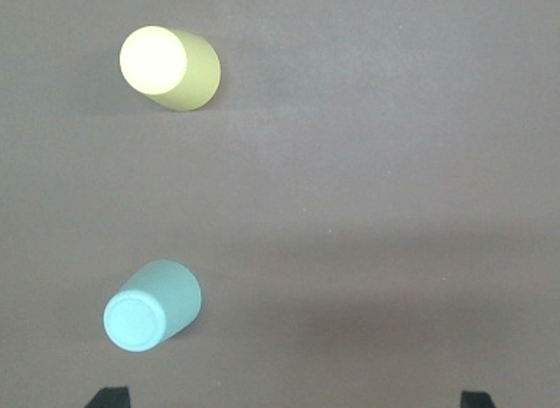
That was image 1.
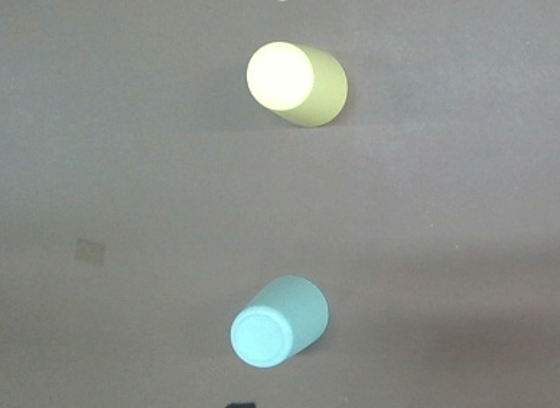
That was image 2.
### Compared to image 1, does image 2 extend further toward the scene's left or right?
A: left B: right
A

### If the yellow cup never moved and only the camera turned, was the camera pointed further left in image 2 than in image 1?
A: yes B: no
A

